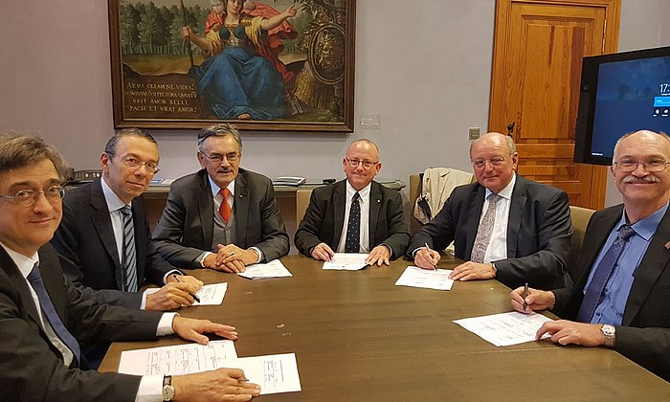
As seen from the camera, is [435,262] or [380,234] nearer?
[435,262]

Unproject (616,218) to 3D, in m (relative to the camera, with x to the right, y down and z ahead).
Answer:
(1.07, 0.07, 1.90)

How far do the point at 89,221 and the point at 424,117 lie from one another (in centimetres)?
328

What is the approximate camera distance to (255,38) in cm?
418

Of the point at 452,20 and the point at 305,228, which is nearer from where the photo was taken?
the point at 305,228

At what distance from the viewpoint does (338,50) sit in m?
4.29

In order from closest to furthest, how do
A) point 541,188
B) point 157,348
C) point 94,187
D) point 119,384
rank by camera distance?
point 119,384 → point 157,348 → point 94,187 → point 541,188

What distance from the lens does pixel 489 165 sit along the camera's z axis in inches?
95.0

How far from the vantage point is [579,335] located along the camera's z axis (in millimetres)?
1365

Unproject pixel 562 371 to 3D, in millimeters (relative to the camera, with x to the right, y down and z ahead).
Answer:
(551, 414, 1219)

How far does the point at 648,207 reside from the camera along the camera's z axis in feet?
5.74

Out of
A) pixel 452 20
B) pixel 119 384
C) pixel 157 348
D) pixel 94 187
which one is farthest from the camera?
pixel 452 20

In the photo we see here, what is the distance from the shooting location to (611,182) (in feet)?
16.4

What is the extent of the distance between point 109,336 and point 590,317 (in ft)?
5.28

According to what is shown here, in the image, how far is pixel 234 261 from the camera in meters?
2.13

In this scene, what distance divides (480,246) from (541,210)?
34 centimetres

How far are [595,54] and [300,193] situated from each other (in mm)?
3426

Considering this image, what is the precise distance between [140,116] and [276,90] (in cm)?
113

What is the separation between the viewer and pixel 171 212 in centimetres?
252

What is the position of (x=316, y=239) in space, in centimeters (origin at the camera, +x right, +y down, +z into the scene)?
(-10, 20, 257)

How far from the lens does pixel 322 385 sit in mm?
1146

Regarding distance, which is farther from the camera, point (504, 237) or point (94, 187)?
point (504, 237)

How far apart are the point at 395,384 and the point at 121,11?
3864 millimetres
